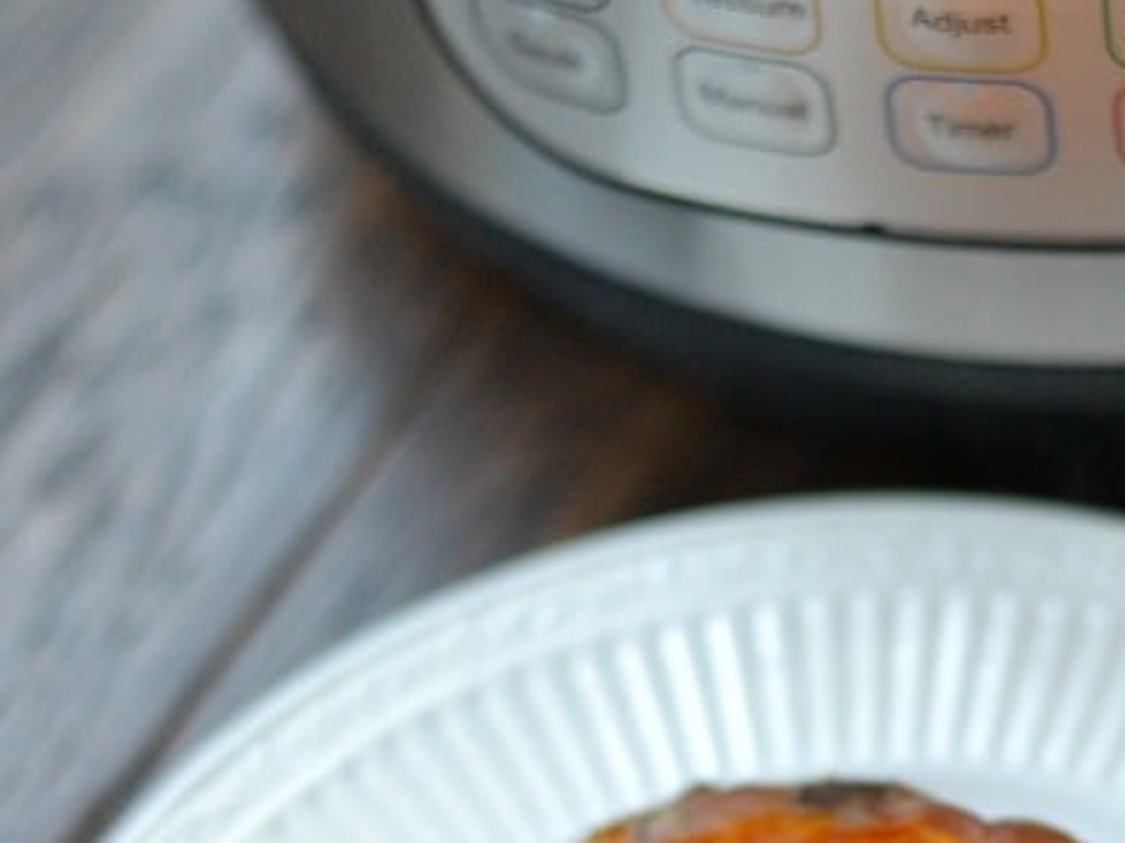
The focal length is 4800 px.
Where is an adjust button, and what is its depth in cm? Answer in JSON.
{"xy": [962, 21], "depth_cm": 68.4}
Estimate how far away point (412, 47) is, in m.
0.74
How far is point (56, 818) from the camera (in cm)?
75.4
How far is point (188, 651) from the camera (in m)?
0.78
